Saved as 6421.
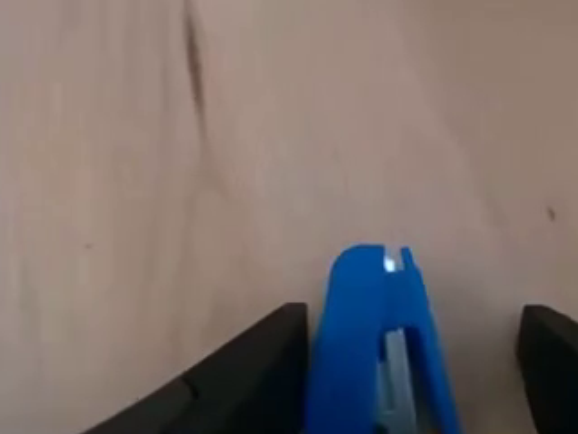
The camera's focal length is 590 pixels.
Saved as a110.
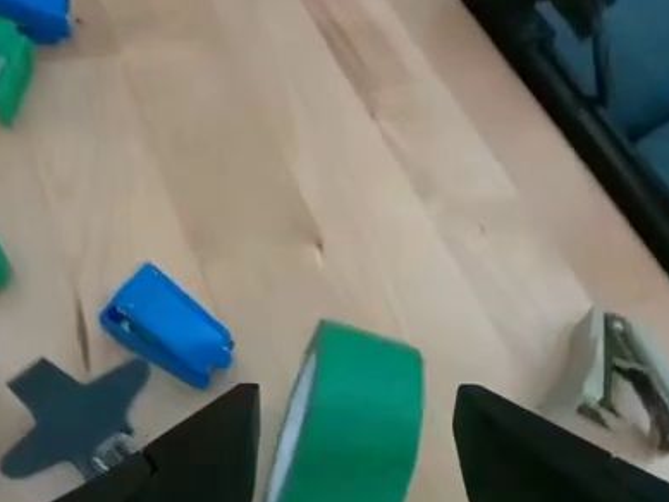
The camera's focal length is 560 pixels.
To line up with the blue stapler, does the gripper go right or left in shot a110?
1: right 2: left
2: left

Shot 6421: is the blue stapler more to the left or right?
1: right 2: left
1: right

